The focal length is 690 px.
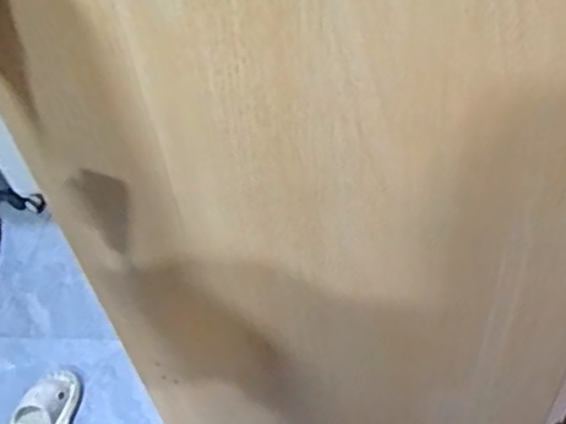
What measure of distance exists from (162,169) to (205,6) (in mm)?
131

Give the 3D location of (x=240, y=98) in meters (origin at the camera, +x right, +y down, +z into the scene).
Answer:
(-0.024, -0.065, 0.401)

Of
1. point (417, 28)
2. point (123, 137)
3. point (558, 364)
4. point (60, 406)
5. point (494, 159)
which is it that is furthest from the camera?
point (60, 406)

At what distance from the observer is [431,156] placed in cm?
40.4

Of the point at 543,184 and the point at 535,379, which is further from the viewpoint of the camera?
the point at 535,379

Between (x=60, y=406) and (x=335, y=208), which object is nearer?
(x=335, y=208)

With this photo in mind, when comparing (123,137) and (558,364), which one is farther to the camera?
(558,364)

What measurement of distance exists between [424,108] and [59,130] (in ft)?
0.77

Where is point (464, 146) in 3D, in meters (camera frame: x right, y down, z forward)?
(0.106, -0.038, 0.394)

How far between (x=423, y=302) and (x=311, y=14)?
254mm

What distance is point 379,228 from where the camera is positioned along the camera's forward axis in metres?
0.46

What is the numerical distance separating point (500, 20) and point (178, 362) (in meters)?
0.46

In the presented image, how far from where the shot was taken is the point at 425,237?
0.46m

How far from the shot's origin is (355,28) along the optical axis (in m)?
0.35

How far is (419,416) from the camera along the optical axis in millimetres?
676

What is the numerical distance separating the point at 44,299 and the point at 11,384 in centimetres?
25.3

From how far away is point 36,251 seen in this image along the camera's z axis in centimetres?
193.8

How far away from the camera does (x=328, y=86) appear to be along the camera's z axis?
38.3cm

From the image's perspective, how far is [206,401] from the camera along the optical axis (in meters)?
0.71

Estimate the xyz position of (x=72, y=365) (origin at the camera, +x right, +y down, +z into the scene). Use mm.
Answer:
(-520, 383, 1739)

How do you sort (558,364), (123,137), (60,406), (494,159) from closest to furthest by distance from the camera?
(494,159)
(123,137)
(558,364)
(60,406)

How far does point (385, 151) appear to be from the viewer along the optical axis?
410 mm

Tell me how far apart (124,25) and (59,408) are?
142.2 cm
